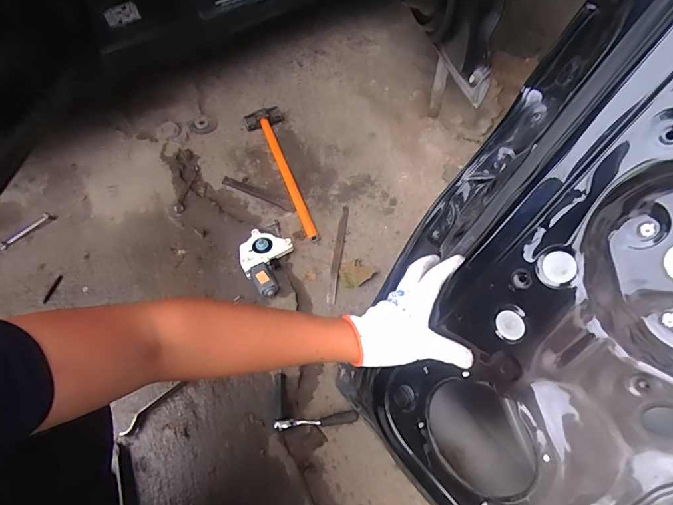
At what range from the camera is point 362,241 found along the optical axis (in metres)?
0.897

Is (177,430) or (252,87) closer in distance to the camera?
(177,430)

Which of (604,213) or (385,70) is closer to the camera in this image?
(604,213)

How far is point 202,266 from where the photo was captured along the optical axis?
0.899 metres

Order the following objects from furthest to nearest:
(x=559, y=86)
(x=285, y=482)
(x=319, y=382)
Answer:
(x=319, y=382), (x=285, y=482), (x=559, y=86)

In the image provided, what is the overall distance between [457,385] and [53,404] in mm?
506

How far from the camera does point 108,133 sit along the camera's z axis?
1.035 metres

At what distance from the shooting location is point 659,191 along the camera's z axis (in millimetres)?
336

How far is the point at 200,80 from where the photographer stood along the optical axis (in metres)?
1.029

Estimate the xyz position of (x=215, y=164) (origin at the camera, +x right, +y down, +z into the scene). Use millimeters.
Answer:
(-316, -229, 1023)

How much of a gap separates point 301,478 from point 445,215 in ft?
1.608

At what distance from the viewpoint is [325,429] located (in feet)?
2.285

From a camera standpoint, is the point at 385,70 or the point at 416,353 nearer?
the point at 416,353

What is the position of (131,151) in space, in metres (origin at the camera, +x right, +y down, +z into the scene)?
(-0.544, -0.269, 1.040)

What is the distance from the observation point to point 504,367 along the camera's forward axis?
1.419ft

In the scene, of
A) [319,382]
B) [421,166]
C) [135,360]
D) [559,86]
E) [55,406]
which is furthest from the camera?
[421,166]

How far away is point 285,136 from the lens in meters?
1.045

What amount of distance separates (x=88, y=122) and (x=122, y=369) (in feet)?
2.968

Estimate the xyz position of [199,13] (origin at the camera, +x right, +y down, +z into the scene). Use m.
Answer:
(-0.278, -0.486, 0.796)

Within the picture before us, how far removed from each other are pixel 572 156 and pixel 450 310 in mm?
207

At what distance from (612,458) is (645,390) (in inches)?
3.19

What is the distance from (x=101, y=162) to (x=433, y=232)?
925 millimetres

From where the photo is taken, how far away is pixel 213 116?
107.0 cm
